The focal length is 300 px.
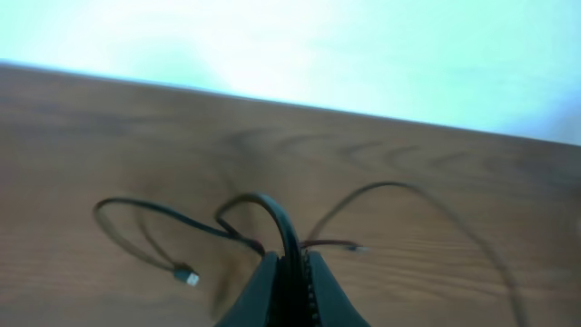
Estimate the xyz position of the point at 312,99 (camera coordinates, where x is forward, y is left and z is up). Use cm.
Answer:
(57.1, -3.8, 12.4)

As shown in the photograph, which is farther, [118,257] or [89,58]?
[89,58]

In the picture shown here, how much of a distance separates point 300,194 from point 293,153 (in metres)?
0.079

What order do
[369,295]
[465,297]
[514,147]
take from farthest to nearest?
1. [514,147]
2. [465,297]
3. [369,295]

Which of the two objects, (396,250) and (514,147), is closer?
(396,250)

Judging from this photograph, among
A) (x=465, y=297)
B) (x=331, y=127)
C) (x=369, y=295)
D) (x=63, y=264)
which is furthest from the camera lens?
(x=331, y=127)

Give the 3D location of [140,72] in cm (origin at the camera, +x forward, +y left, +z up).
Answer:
(50.6, 26.4, 15.8)

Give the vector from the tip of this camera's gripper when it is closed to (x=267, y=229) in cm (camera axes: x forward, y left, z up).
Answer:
(34.9, 3.7, -6.5)

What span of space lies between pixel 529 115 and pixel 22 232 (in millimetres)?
912

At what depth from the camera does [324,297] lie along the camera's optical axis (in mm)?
65

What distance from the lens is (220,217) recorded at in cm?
43.6

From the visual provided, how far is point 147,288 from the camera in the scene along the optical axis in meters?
0.370

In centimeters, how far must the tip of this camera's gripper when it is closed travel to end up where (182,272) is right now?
34.1

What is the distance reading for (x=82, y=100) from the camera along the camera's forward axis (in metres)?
0.480

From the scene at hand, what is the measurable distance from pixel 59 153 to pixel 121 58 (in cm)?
17.7

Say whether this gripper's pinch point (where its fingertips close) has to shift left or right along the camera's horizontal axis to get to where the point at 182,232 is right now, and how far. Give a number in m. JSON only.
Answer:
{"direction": "left", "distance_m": 0.155}

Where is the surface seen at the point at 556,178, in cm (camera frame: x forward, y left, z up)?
(65.2, -58.8, -3.3)

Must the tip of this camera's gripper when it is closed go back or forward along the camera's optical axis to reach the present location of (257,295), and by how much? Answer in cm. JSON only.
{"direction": "back", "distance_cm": 3.0}

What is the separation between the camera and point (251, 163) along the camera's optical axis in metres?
0.494

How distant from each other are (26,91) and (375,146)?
602 millimetres

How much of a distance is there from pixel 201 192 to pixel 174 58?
22.6 centimetres

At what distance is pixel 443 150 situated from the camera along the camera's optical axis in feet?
2.013

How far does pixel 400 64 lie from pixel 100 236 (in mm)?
526

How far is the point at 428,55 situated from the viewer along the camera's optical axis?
0.488 m

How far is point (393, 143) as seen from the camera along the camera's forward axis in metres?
0.589

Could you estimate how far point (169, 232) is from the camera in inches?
16.15
